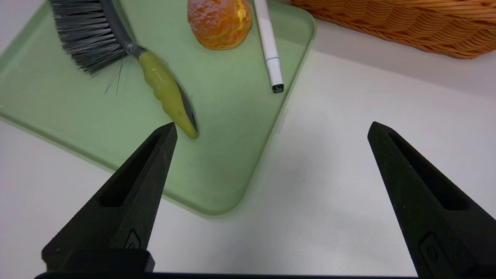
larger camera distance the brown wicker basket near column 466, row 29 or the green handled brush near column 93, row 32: green handled brush
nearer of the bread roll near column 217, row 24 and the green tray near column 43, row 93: bread roll
